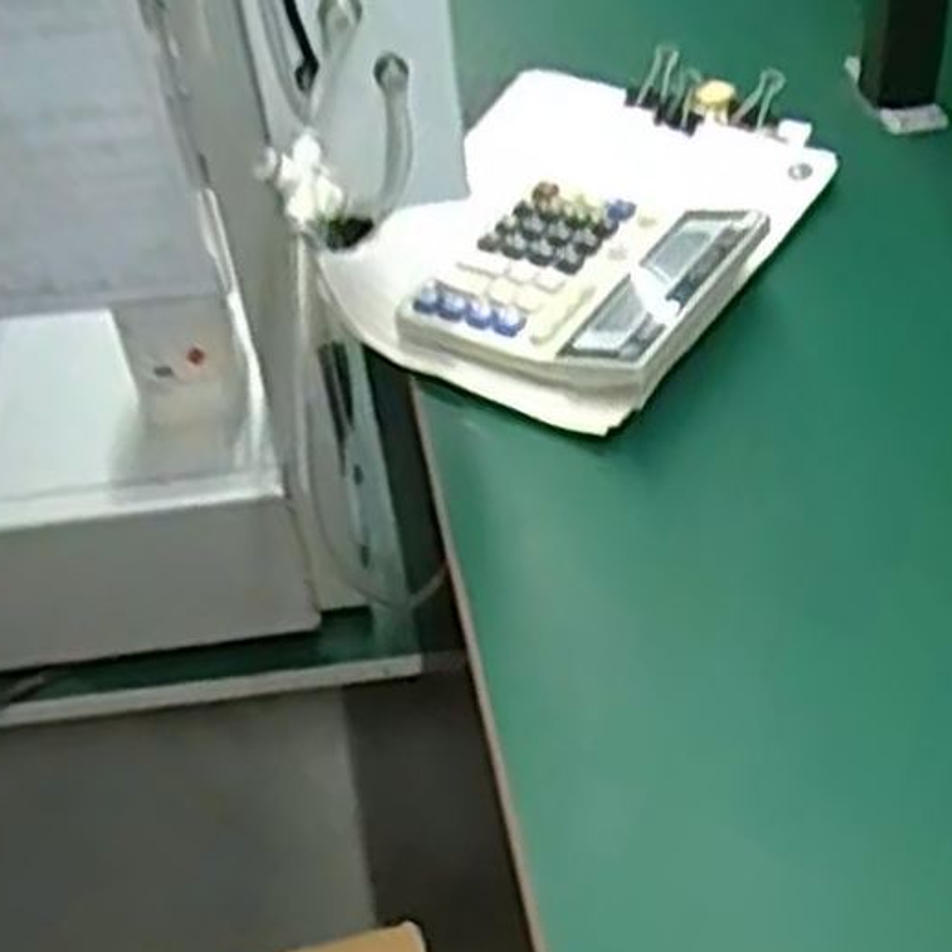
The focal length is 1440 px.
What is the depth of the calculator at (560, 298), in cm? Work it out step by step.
Edges: (397, 324), (768, 219)
True size ≈ 22.2 cm
Apparent size = √((768 − 397)² + (324 − 219)²) = 386 px
Depth = focal length × true size ÷ apparent size = 1440 × 22.2 ÷ 386 = 82.8 cm
